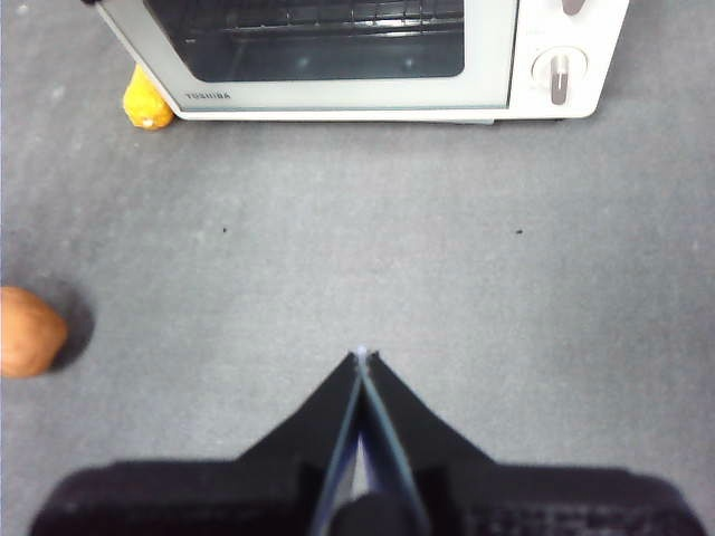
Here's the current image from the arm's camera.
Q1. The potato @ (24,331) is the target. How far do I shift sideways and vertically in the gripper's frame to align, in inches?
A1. 10.0 left / 4.3 down

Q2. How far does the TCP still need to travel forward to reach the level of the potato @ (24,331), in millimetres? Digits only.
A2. 218

